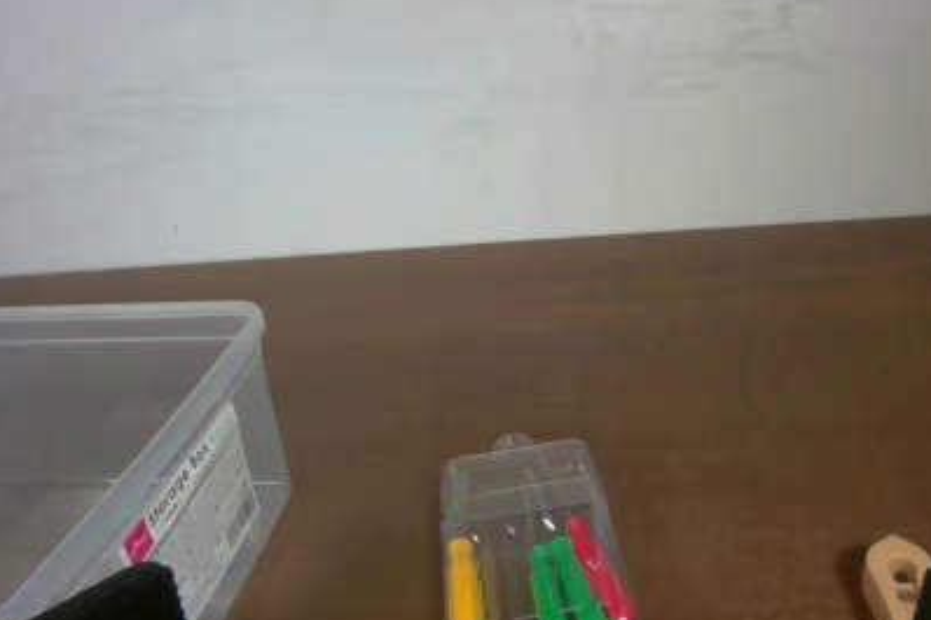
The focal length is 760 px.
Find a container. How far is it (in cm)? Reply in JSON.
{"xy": [539, 597], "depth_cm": 29.6}
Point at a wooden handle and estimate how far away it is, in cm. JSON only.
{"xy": [897, 562], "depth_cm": 28.9}
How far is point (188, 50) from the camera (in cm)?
55.4
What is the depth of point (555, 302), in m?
0.525
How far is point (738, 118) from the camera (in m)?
0.563
